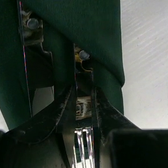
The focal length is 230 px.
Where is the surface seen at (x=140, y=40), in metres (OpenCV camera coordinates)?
(0.041, -0.031, 0.158)

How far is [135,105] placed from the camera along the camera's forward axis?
194mm

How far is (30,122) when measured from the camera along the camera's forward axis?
0.289ft

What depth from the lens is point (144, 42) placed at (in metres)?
0.160

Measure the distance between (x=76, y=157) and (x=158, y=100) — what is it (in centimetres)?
8.4

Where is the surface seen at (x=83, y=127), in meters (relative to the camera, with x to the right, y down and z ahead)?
(0.000, 0.031, 0.166)

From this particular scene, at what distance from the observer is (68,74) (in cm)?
14.5

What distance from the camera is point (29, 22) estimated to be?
4.96 inches

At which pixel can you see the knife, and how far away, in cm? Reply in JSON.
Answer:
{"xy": [38, 73], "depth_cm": 14.3}

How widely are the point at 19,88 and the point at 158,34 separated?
102 mm

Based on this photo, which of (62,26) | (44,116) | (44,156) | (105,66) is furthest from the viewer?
(105,66)

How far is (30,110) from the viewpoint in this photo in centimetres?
15.4

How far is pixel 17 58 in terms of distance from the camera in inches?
5.26

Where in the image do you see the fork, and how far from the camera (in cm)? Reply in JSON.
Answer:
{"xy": [83, 150], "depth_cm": 18.0}

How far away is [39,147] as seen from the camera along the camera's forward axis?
0.054 m

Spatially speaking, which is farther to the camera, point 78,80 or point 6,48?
point 78,80

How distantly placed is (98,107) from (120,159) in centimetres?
7.0

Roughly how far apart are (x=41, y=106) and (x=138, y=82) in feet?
0.258

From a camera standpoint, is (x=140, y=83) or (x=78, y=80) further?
(x=140, y=83)
